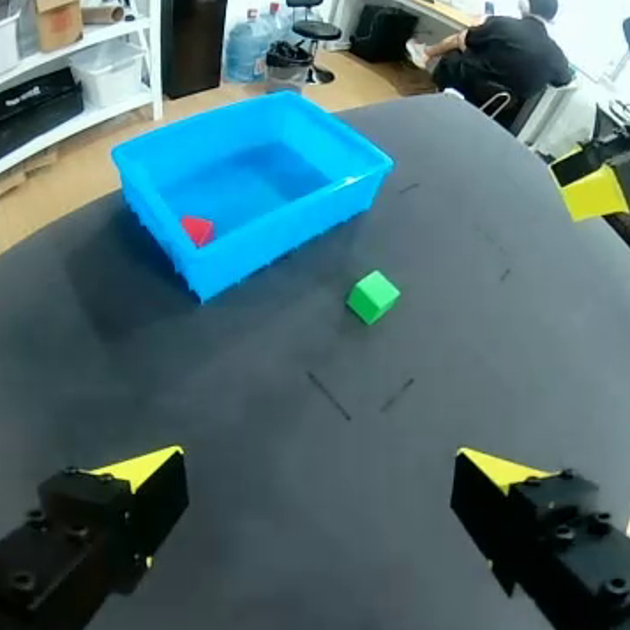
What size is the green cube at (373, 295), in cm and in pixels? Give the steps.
True span ≈ 4.1 cm
Edge pixels: (355, 314), (389, 280)
Apparent span = √((389 - 355)² + (314 - 280)²) = 48 px
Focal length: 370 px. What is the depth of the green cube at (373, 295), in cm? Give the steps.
Depth = focal length × true span / apparent span = 370 × 4.1 / 48 = 31.6 cm
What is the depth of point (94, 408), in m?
0.241
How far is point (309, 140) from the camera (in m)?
0.401
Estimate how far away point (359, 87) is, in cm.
203.8
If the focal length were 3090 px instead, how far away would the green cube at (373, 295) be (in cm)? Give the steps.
Depth = focal length × true span / apparent span = 3090 × 4.1 / 48 = 263.9 cm
